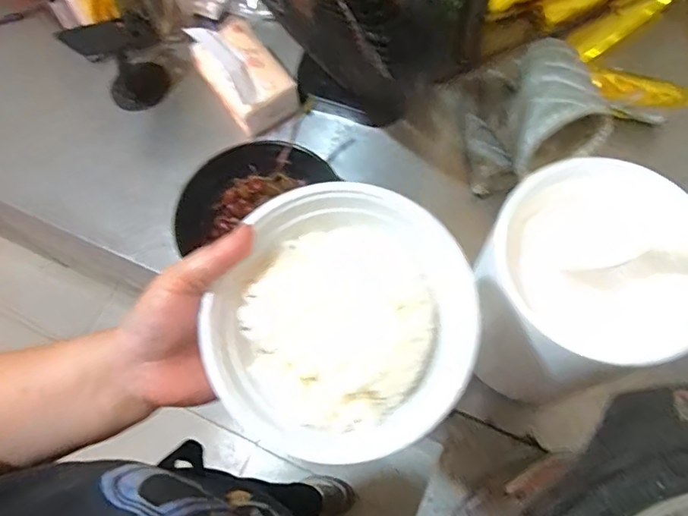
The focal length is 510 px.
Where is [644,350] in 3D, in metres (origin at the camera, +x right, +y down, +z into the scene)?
(0.212, 0.065, 0.361)

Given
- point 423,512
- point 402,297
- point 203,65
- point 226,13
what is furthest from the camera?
point 226,13

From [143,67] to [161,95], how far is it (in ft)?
0.182

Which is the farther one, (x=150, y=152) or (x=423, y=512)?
(x=150, y=152)

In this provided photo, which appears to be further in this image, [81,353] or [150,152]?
[150,152]

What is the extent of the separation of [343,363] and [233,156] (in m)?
0.415

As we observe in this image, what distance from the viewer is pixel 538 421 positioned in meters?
0.582

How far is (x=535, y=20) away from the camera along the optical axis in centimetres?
72.1

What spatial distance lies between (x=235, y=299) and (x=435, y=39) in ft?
1.901

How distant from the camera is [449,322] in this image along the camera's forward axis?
30.8cm

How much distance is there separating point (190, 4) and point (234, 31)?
0.359 ft

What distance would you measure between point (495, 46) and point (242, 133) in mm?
392

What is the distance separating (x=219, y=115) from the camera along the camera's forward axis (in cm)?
73.2

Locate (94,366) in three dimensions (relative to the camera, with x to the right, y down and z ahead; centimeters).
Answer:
(-15.8, 6.9, 32.4)

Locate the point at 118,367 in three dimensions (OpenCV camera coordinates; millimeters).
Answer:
(-139, 68, 317)

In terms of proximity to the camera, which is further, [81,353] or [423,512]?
[423,512]

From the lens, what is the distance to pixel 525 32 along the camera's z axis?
0.746 m

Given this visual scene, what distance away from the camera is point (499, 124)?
641 mm

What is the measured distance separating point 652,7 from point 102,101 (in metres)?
0.817

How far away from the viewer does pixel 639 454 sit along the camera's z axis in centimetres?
31.7

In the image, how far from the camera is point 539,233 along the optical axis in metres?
0.428

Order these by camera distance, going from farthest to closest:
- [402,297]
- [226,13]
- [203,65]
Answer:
[226,13]
[203,65]
[402,297]

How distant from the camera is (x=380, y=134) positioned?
73.3cm
